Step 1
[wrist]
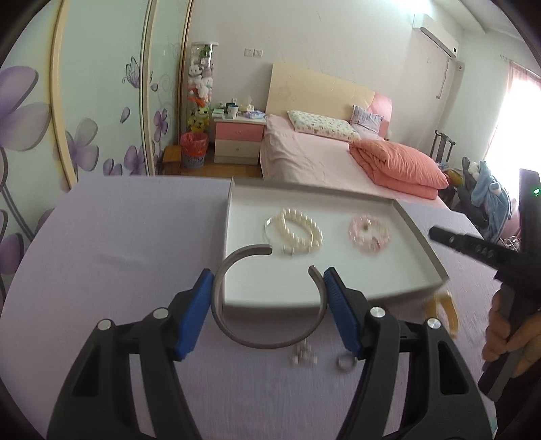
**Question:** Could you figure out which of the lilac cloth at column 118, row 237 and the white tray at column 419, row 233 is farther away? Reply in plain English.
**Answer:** Between the white tray at column 419, row 233 and the lilac cloth at column 118, row 237, the one that lies farther from the camera is the white tray.

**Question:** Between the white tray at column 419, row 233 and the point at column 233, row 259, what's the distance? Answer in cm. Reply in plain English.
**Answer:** The actual distance between the white tray at column 419, row 233 and the point at column 233, row 259 is close to 34 centimeters.

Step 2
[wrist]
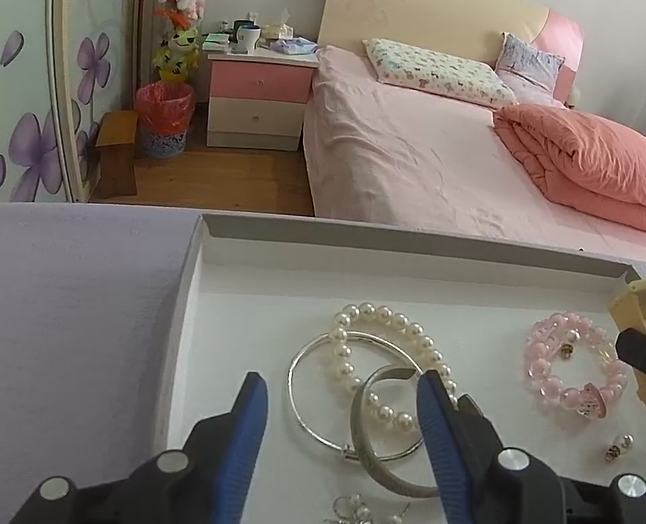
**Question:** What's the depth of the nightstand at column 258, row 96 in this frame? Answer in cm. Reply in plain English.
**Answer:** Seen from the camera, the nightstand at column 258, row 96 lies at a depth of 167 centimeters.

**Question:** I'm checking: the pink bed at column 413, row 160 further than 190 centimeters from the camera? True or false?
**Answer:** False.

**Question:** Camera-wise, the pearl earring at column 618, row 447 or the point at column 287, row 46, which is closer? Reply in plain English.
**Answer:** Of the pearl earring at column 618, row 447 and the point at column 287, row 46, the one in front from the camera's view is the pearl earring at column 618, row 447.

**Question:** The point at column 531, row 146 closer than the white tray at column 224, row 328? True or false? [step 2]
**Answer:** False.

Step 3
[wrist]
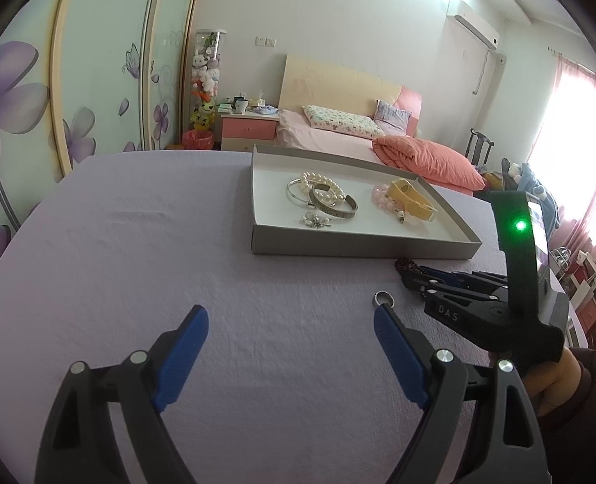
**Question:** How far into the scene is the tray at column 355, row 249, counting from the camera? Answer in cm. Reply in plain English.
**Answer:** The range from the camera to the tray at column 355, row 249 is 24 centimeters.

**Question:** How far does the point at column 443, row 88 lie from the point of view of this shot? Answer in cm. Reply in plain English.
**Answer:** The depth of the point at column 443, row 88 is 196 centimeters.

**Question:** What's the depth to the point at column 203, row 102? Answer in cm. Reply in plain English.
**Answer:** The camera's distance to the point at column 203, row 102 comes out to 163 centimeters.

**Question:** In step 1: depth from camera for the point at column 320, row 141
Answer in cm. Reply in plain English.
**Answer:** Seen from the camera, the point at column 320, row 141 lies at a depth of 156 centimeters.

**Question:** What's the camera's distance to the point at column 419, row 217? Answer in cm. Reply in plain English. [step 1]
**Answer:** In camera coordinates, the point at column 419, row 217 has a depth of 41 centimeters.

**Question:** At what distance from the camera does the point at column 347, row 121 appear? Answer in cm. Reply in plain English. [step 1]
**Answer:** Measured from the camera, the point at column 347, row 121 is 201 centimeters away.

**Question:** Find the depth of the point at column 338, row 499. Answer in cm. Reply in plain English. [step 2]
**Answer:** The point at column 338, row 499 sits 15 centimeters from the camera.

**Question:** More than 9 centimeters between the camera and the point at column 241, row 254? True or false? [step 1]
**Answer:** True.

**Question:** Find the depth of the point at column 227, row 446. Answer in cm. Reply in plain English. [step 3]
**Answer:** The point at column 227, row 446 lies at roughly 10 centimeters from the camera.

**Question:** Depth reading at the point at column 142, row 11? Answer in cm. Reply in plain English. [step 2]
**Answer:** The z-distance from the camera to the point at column 142, row 11 is 156 centimeters.

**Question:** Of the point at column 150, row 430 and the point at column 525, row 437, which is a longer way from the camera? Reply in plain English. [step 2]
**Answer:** Out of the point at column 150, row 430 and the point at column 525, row 437, the one further from the camera is the point at column 525, row 437.

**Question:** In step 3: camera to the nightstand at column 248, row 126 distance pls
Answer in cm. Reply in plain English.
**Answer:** The nightstand at column 248, row 126 is at a depth of 172 centimeters.

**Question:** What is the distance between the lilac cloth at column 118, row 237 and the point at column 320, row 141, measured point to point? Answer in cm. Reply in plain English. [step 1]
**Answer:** From the lilac cloth at column 118, row 237 to the point at column 320, row 141 it is 161 centimeters.

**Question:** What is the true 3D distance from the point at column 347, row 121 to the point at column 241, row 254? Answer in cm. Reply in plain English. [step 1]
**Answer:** The Euclidean distance from the point at column 347, row 121 to the point at column 241, row 254 measures 236 centimeters.

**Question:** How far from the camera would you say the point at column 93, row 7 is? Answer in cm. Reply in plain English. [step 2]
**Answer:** Relative to the camera, the point at column 93, row 7 sits at a depth of 110 centimeters.

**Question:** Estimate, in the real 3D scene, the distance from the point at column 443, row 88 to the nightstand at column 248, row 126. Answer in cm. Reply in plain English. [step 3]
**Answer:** A straight line from the point at column 443, row 88 to the nightstand at column 248, row 126 would be 225 centimeters long.

